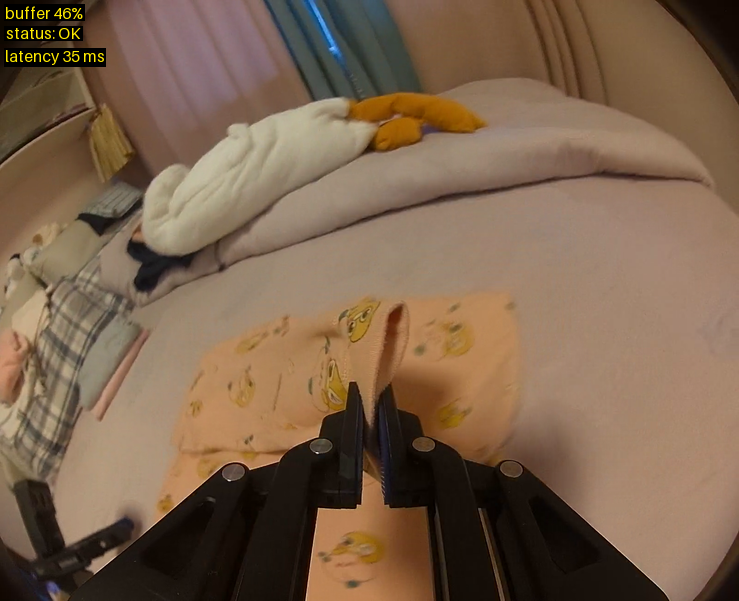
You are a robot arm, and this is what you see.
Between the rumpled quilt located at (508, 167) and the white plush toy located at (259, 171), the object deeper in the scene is the white plush toy.
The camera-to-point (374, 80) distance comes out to 79.7 cm.
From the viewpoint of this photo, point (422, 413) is 19.3 cm away.
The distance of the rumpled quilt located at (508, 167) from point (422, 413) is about 35.2 cm.
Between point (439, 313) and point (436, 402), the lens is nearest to point (436, 402).
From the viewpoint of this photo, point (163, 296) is 64.9 cm away.
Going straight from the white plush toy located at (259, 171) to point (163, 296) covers 48.4 cm.
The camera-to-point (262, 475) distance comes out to 6.9 cm.
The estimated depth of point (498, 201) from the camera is 35.0 cm.
